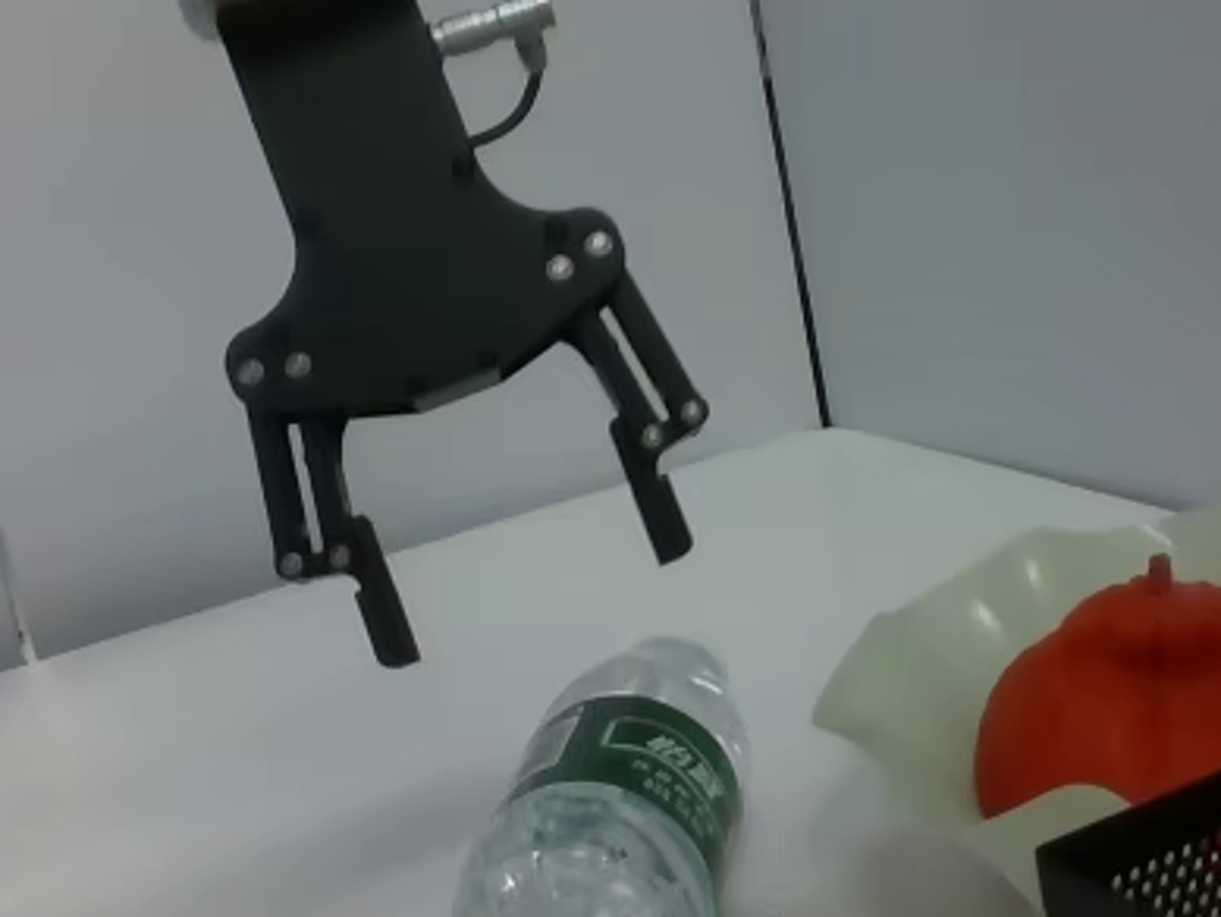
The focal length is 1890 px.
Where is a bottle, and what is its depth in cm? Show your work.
Position in the image: (607, 874)
Edges: (480, 833), (725, 870)
Size in pixels = √((725 − 480)² + (870 − 833)²) = 248 px
Real size ≈ 5.8 cm
Depth = focal length × real size ÷ size in pixels = 1890 × 5.8 ÷ 248 = 44.2 cm
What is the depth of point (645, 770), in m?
0.451
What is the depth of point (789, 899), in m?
0.497
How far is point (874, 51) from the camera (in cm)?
86.3
